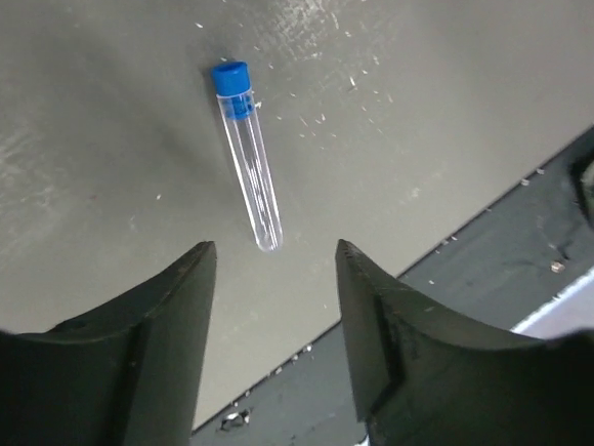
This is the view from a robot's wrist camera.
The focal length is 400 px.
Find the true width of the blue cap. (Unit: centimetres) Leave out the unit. 1.2
